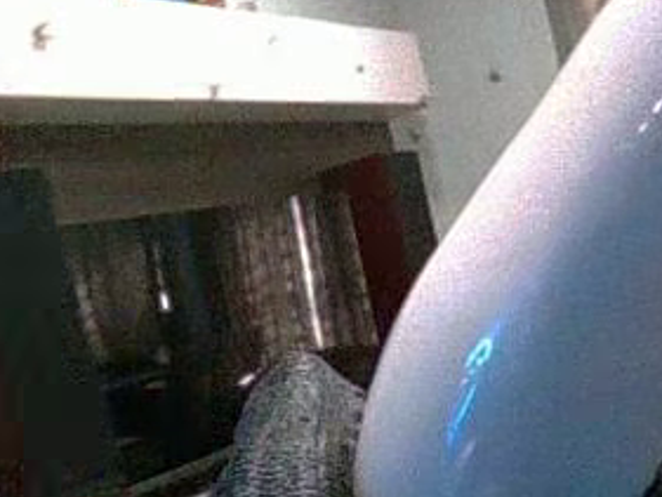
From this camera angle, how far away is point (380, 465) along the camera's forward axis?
71mm

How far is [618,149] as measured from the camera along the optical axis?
0.07m

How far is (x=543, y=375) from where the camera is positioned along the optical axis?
65mm

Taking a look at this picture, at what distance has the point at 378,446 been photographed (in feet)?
0.23

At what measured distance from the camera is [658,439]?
0.218 ft

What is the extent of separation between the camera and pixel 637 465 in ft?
0.22

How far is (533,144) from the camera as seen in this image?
0.07 metres

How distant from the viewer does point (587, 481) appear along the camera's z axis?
0.07 m

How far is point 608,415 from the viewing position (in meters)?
0.06
